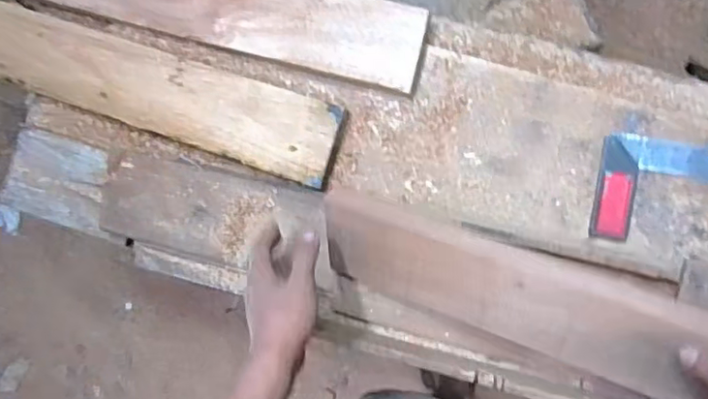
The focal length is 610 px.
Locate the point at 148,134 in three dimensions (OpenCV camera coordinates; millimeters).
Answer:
(-280, -90, 842)

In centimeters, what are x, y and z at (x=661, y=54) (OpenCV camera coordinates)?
(56.9, -26.8, 110.7)

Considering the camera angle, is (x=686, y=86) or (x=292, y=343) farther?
(x=686, y=86)

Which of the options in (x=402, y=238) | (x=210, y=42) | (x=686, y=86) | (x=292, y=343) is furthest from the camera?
(x=210, y=42)

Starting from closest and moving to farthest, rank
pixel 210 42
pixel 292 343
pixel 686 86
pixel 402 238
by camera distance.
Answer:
1. pixel 292 343
2. pixel 402 238
3. pixel 686 86
4. pixel 210 42

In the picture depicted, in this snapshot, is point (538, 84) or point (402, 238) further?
point (538, 84)

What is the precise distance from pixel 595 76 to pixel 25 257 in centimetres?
143.5

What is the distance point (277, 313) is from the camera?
55.7cm

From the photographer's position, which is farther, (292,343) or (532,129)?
(532,129)

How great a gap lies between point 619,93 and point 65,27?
0.746 meters

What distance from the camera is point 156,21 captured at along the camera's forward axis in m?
0.817

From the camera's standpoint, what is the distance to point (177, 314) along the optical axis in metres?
1.516

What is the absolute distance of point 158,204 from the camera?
0.766 meters

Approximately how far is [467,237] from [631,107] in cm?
29.6

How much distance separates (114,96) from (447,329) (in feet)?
1.736

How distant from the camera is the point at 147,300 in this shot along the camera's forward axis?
59.59 inches

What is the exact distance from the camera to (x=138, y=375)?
149.9 cm

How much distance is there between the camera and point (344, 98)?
2.569ft

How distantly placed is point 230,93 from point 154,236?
207mm

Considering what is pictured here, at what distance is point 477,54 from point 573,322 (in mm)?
359

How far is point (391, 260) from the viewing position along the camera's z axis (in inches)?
25.78

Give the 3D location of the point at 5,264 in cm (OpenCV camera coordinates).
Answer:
(-88.4, 16.5, 158.3)

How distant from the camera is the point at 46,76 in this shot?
0.854 metres
